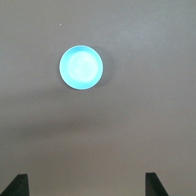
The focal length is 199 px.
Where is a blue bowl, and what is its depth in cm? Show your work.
Location: (81, 66)
Edges: (81, 45), (81, 89)
Size in pixels = 89 - 45 = 44 px
Actual size ≈ 12.3 cm
Depth = focal length · actual size / size in pixels = 199 · 12.3 / 44 = 55.6 cm
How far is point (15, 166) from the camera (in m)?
0.673
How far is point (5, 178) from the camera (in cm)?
68.5
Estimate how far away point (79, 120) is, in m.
0.629
